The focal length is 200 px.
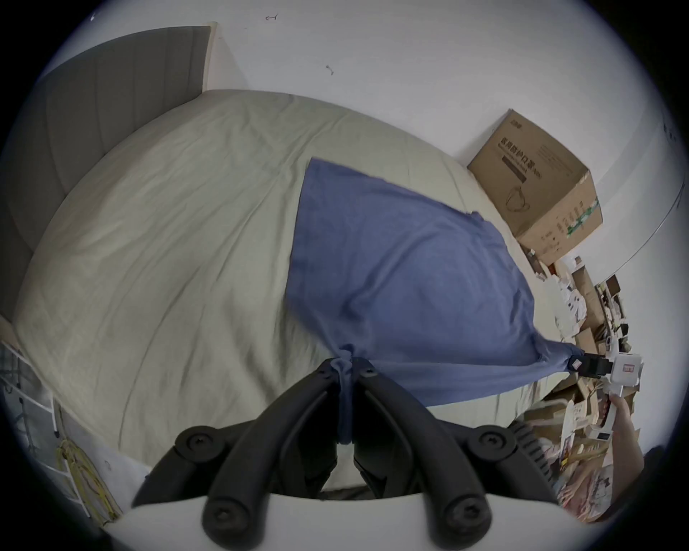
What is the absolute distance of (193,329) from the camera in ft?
0.546

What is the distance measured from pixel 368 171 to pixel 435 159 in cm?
51.0

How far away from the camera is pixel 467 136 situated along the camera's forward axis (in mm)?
833

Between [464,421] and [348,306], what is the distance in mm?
249

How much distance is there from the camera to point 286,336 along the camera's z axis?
0.655 ft

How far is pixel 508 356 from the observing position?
0.951ft

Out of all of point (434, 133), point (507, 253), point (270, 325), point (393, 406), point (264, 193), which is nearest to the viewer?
point (393, 406)

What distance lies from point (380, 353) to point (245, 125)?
59.7cm

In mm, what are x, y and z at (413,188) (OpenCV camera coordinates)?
(177, -227, 473)

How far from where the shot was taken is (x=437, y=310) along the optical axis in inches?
11.25

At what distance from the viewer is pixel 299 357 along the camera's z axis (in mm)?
194

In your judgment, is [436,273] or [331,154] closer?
[436,273]

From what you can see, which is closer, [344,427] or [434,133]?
[344,427]

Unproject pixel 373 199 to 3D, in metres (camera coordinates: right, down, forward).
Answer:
(0.055, -0.149, 0.372)

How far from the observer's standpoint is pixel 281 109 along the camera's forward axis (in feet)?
1.685

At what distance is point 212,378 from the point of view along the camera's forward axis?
0.152m

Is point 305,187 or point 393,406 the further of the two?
point 305,187

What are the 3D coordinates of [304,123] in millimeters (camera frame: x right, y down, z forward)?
(-119, -453, 487)

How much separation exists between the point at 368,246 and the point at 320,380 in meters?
0.240

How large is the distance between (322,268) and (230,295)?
0.115 m

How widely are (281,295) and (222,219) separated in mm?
141

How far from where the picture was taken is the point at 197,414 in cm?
12.8

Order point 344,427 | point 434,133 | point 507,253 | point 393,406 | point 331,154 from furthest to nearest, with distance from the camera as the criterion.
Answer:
point 434,133 → point 507,253 → point 331,154 → point 344,427 → point 393,406
